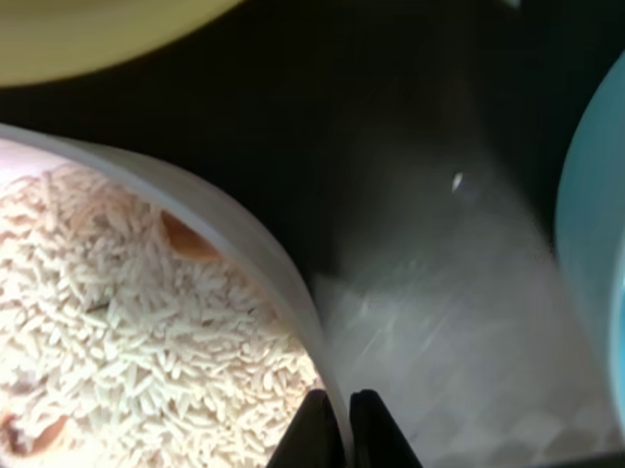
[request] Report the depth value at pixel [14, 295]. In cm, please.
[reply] 11.9 centimeters
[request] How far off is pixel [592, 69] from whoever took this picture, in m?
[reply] 0.098 meters
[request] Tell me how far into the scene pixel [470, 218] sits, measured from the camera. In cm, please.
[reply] 11.0 centimeters
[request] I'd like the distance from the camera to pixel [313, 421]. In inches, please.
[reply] 3.1 inches
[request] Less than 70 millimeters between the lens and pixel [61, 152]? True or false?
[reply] False
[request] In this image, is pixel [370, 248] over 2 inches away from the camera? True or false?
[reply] True
